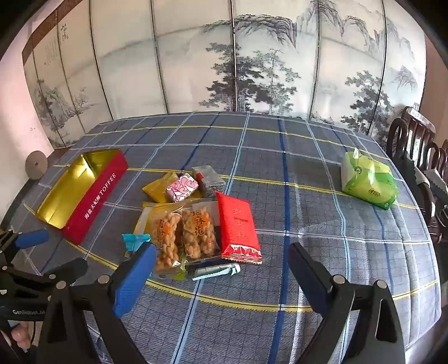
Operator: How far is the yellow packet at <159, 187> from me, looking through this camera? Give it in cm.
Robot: 29.0 cm
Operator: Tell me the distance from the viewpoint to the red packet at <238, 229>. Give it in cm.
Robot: 21.5 cm
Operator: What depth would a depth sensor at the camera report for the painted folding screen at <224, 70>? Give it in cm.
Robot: 79.2 cm
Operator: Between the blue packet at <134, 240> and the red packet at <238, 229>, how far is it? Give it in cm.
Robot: 13.5 cm
